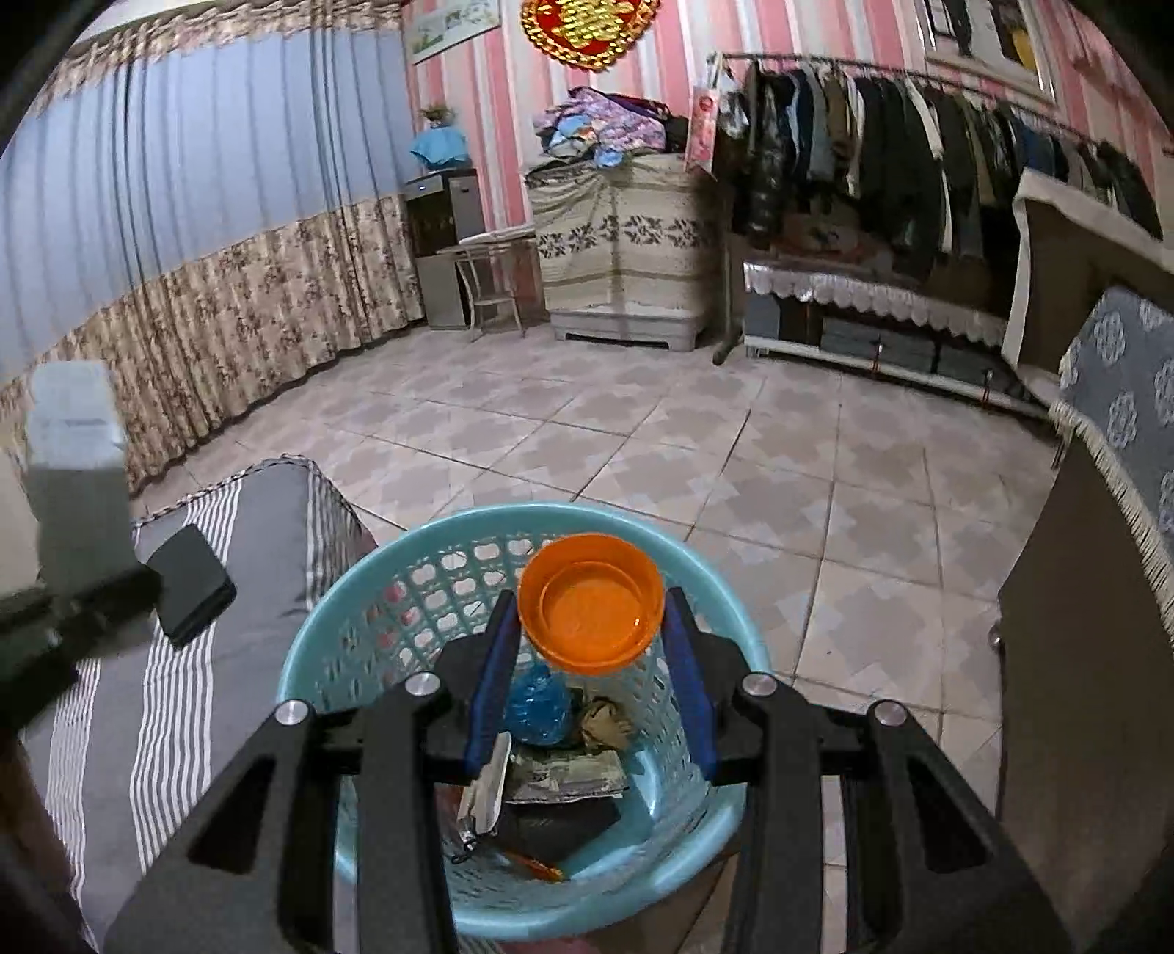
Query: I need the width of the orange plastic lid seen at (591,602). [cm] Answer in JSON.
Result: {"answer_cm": 3.7}
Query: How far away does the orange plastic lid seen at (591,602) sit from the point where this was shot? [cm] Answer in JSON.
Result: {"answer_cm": 11.6}
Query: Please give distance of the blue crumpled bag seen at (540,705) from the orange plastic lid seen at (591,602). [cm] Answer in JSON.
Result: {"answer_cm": 25.0}
